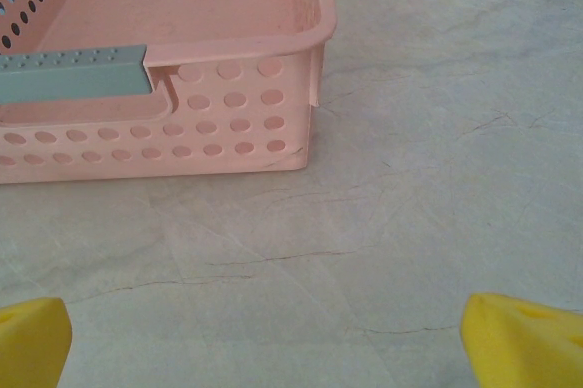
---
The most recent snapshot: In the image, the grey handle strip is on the left.
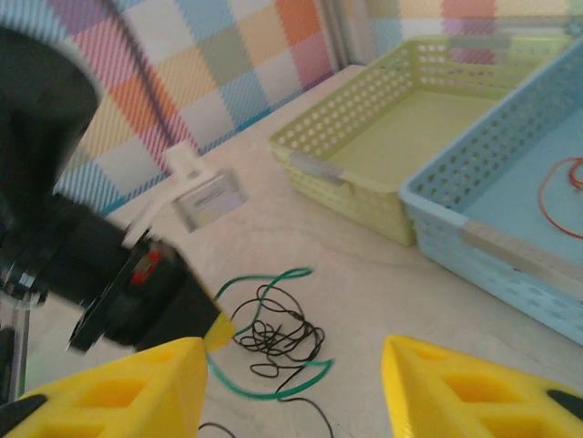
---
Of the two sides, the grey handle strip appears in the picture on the right.
